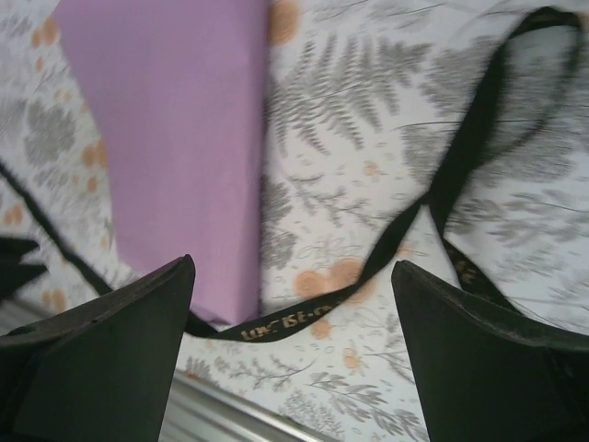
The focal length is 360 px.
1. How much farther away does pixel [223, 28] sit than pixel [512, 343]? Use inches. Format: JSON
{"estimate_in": 9.8}
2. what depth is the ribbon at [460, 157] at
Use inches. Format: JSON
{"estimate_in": 10.0}
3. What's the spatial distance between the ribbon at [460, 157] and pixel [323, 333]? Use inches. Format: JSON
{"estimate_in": 7.3}
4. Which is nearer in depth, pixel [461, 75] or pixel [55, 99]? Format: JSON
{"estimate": "pixel [461, 75]"}
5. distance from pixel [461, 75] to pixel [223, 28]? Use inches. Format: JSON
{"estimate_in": 8.0}
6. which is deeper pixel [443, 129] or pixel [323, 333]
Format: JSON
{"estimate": "pixel [323, 333]"}
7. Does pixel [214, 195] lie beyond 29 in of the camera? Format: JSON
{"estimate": false}
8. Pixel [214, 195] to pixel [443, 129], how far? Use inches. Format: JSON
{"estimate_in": 7.9}
